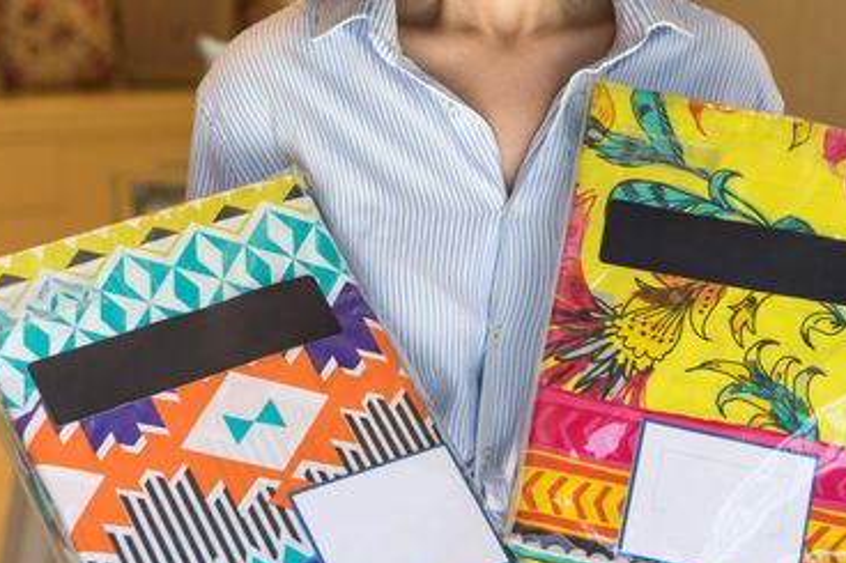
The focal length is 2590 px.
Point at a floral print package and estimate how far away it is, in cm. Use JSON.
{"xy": [741, 355], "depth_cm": 161.5}
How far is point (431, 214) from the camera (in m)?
1.737
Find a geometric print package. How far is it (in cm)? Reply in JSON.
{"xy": [231, 456], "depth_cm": 161.4}
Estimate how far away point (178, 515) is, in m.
1.592
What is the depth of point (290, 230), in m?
1.685
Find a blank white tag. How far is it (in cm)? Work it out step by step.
Location: (398, 531)
Edge pixels: (309, 536), (490, 527)
Size in pixels = sqrt((490 - 309)^2 + (536 - 527)^2) = 181 px
Actual size ≈ 11.3 cm
Depth = focal length * actual size / size in pixels = 2590 * 11.3 / 181 = 161.7 cm
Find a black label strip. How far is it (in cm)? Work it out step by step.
Location: (182, 350)
Edge pixels: (42, 394), (327, 304)
Size in pixels = sqrt((327 - 42)^2 + (394 - 304)^2) = 299 px
Actual size ≈ 18.9 cm
Depth = focal length * actual size / size in pixels = 2590 * 18.9 / 299 = 163.7 cm
